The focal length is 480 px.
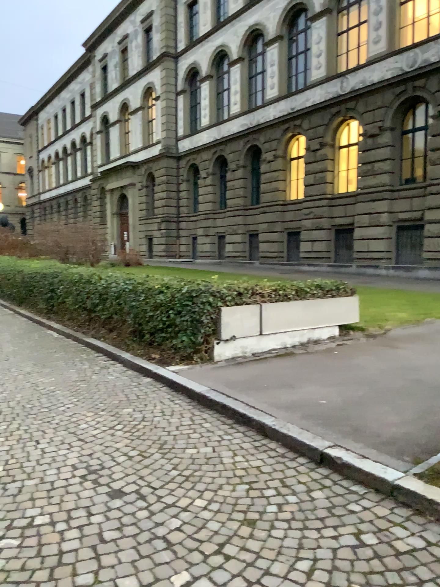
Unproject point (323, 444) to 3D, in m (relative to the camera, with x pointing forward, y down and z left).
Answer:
(3.55, 1.15, -0.76)

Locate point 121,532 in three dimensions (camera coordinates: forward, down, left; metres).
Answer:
(2.63, 1.33, 0.53)

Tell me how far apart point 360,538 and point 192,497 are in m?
1.01

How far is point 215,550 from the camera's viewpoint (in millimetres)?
2467

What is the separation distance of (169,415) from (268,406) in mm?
929

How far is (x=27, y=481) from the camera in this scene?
321 centimetres

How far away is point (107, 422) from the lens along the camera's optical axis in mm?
4309

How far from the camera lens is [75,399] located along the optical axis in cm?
493

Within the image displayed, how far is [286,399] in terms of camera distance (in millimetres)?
4578

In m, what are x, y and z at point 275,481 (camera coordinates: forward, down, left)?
(3.19, 1.28, -0.37)

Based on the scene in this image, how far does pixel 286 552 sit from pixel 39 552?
4.10 ft

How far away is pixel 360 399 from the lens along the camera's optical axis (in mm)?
4484

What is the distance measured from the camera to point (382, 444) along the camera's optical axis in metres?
3.50

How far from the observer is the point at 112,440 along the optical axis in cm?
390

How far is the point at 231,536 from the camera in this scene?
8.48 ft
